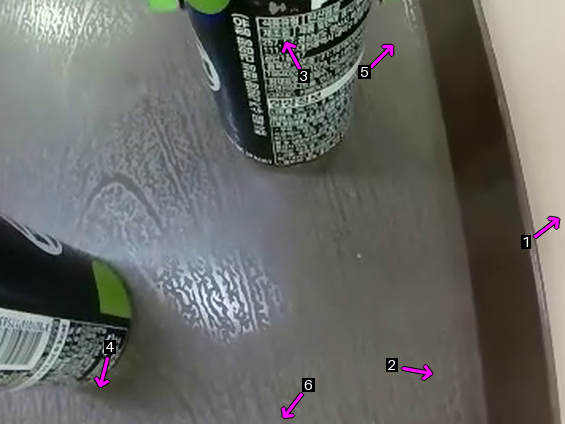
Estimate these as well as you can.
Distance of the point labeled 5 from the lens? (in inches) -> 9.3
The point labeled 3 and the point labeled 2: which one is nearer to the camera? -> point labeled 3
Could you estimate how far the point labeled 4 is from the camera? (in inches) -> 8.2
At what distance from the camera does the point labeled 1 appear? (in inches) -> 8.3
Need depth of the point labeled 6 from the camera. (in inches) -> 7.9
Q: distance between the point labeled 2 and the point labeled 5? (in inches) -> 5.3
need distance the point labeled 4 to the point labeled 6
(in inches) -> 2.8
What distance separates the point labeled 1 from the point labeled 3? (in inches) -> 5.6
